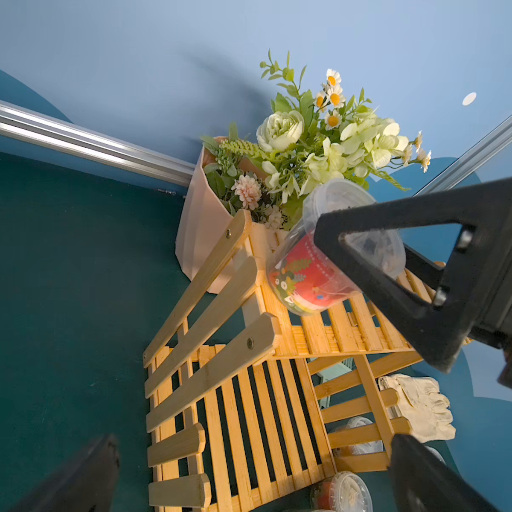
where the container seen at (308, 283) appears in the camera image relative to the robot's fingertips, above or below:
above
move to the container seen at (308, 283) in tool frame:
right: 1 in, up: 0 in, forward: 3 in
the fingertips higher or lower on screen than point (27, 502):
higher
